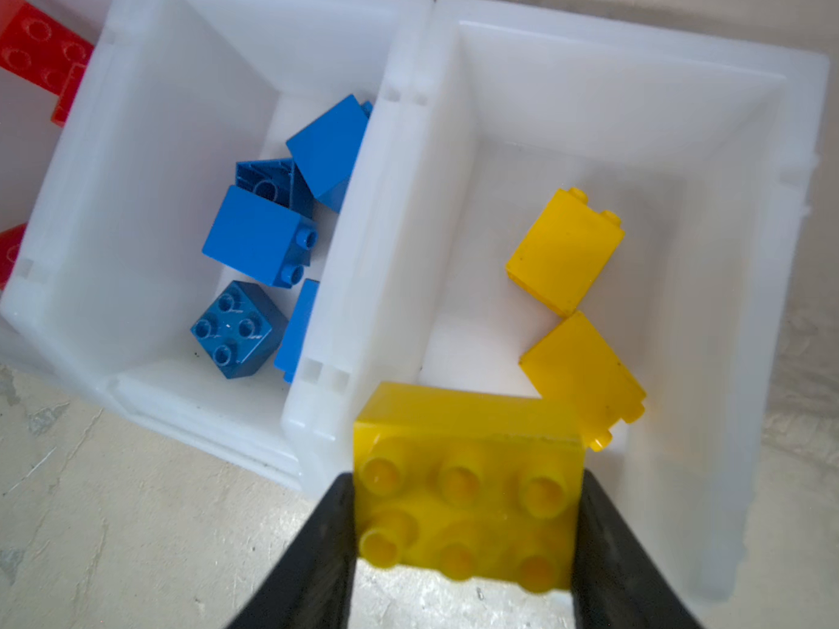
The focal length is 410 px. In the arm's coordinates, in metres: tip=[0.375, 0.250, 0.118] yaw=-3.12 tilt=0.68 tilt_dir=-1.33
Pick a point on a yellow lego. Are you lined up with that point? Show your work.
Yellow lego: at (466, 465)
Where the gripper would land, going straight down: (458, 501)
Offset right in the picture: about 0.004 m
Offset up in the picture: about 0.012 m
Picture right, in the arm's axes = (cos(yaw), sin(yaw)) = (cos(-3.12), sin(-3.12)) = (-1.000, -0.022)
Picture up, in the arm's axes = (-sin(yaw), cos(yaw)) = (0.022, -1.000)
Move = offset right * picture right + offset up * picture up = 0.004 * (-1.000, -0.022) + 0.012 * (0.022, -1.000) = (-0.004, -0.012) m
Goal = tip + move = (0.375, 0.250) + (-0.004, -0.012) = (0.371, 0.238) m
Length of the move = sqrt((-0.004)^2 + (-0.012)^2) = 0.013 m
Lined up (within 0.02 m)? 0.013 < 0.02, so yes
